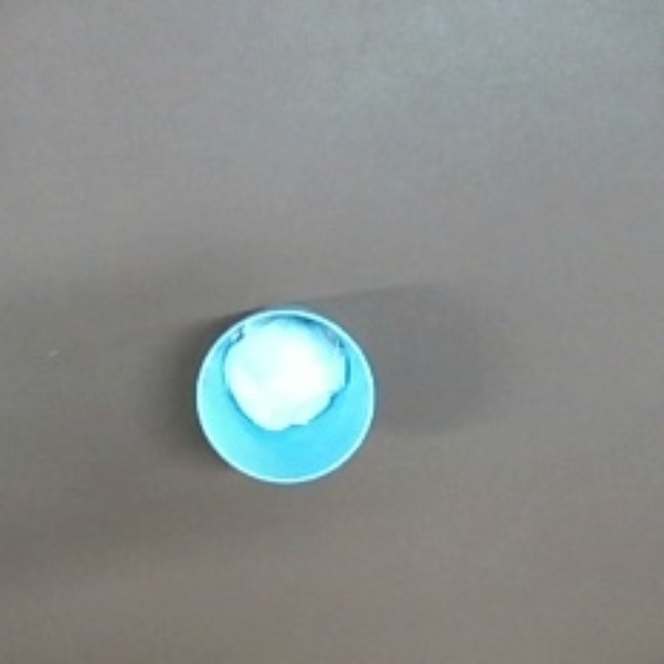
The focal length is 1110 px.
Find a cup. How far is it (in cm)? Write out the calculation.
Pixel: (277, 454)
Opposite edges: (198, 396), (374, 396)
Size in pixels = 374 - 198 = 176 px
True size ≈ 8.6 cm
Distance from the camera = focal length · true size / size in pixels = 1110 · 8.6 / 176 = 54.2 cm
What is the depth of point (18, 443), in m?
0.566
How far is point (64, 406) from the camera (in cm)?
56.1
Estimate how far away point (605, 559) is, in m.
0.585
